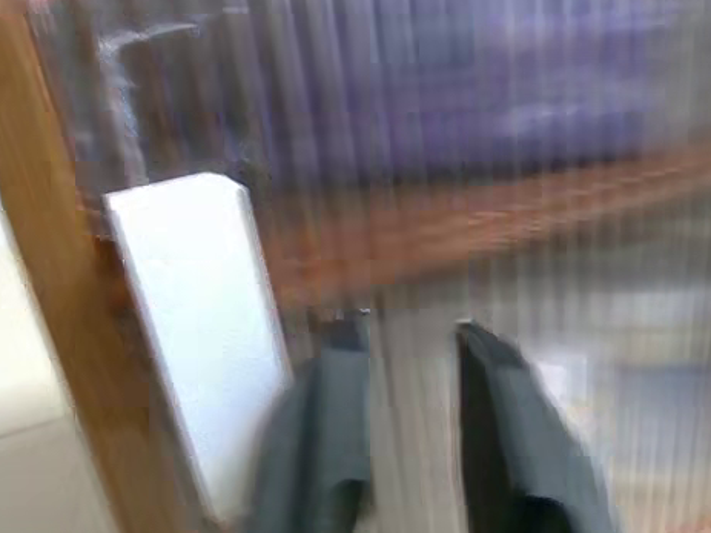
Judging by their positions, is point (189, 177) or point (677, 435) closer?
point (189, 177)

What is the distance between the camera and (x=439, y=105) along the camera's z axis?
4.67 inches

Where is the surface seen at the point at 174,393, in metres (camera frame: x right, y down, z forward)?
(-0.026, 0.018, 0.087)

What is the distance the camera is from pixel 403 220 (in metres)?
0.122

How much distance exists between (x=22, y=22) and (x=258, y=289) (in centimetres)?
5.0

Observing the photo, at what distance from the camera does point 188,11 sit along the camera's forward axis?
0.096 metres

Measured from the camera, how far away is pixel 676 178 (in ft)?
0.475

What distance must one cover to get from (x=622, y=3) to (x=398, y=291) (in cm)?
7.7

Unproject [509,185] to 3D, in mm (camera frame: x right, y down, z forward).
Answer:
(33, -17, 129)

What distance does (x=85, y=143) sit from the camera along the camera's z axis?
0.093 metres

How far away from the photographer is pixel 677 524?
0.590 ft

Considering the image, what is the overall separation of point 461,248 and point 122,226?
0.071 m

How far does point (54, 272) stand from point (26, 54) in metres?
0.032

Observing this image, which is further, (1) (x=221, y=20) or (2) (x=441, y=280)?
(2) (x=441, y=280)

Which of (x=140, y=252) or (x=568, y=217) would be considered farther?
(x=568, y=217)

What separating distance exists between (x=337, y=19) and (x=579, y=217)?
7.0 centimetres

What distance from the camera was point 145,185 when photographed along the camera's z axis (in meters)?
0.099

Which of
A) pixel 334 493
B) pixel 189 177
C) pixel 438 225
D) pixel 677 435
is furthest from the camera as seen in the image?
pixel 677 435

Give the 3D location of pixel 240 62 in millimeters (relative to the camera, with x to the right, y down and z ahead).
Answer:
(-19, -34, 101)

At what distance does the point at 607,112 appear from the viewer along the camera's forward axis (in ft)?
0.437

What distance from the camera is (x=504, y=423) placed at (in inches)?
3.06

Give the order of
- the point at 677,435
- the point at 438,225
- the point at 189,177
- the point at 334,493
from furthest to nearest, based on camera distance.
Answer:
the point at 677,435
the point at 438,225
the point at 189,177
the point at 334,493
